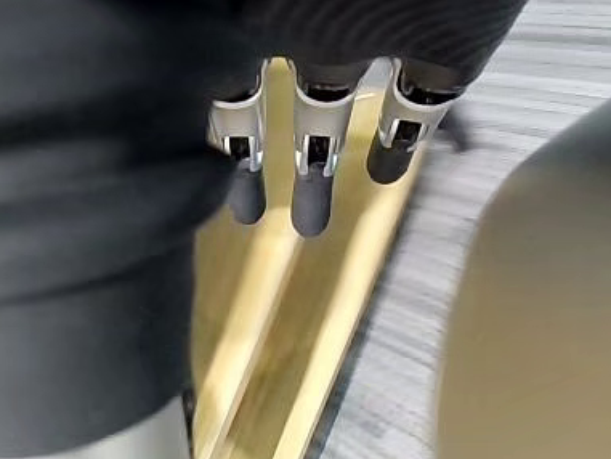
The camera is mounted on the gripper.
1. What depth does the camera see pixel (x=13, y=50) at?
1.6 inches.
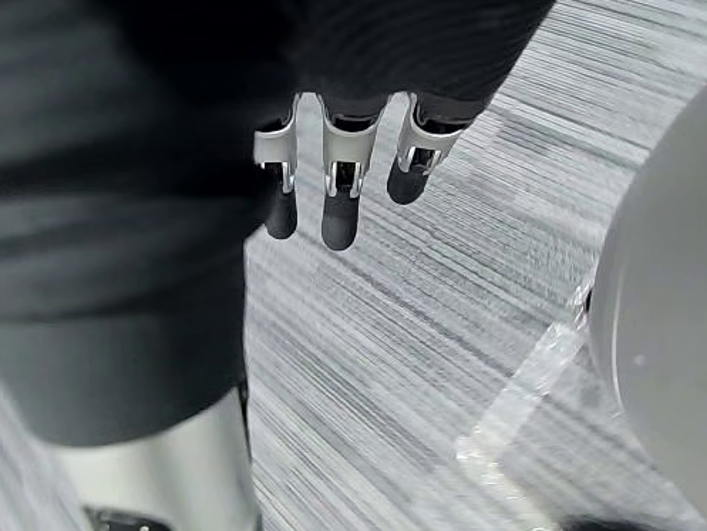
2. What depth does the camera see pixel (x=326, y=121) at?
5.1 inches.
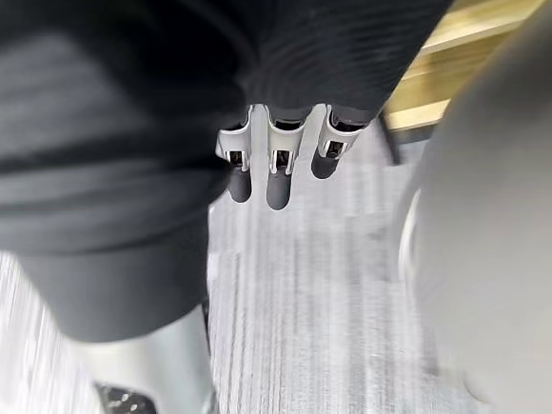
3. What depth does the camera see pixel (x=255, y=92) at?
3.1 inches.
